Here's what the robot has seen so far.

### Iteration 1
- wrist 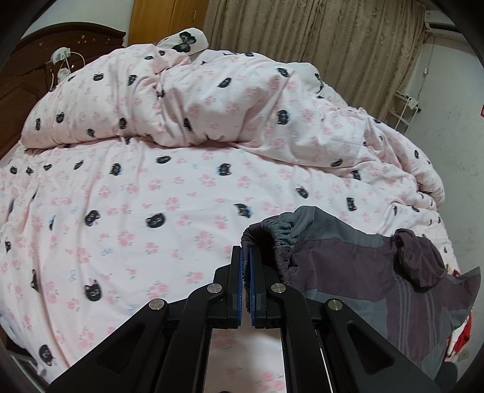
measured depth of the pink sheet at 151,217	10.5 inches
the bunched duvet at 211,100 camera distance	12.4 inches

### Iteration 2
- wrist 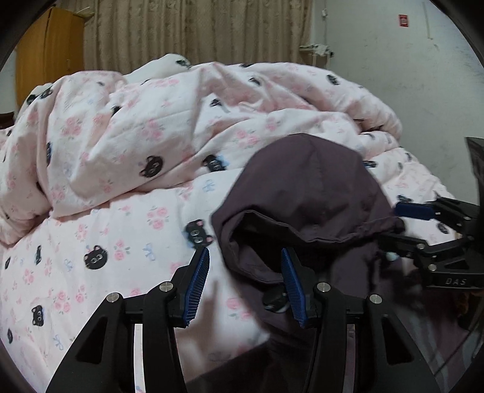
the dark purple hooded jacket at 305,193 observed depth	5.5 inches
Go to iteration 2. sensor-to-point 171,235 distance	7.0 inches
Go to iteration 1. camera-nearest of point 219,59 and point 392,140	point 219,59
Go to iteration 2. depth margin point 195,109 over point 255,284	3.0 inches
